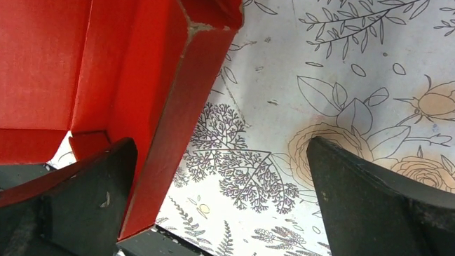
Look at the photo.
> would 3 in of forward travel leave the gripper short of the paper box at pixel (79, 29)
No
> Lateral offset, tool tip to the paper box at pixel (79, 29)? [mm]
About 72 mm left.
